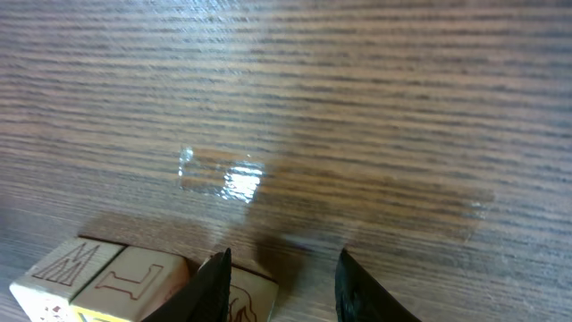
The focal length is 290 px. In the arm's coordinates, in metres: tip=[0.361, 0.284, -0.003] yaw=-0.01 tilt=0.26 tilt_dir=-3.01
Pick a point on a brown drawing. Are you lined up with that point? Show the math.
Brown drawing: pixel (54, 273)
Going straight down, the gripper lands at: (288, 251)
Offset right in the image: about -0.090 m
Offset up in the image: about -0.018 m
Image right, in the arm's axes = (cos(yaw), sin(yaw)) = (cos(-0.01), sin(-0.01)) = (1.000, -0.010)
Image up, in the arm's axes = (-sin(yaw), cos(yaw)) = (0.010, 1.000)
Move = offset right * image right + offset up * image up = -0.090 * (1.000, -0.010) + (-0.018) * (0.010, 1.000) = (-0.090, -0.017) m
Goal = tip + move = (0.361, 0.284) + (-0.090, -0.017) = (0.271, 0.267) m
Distance to move = sqrt((-0.090)^2 + (-0.017)^2) = 0.092 m
Lined up (within 0.02 m)? 0.092 >= 0.02, so no
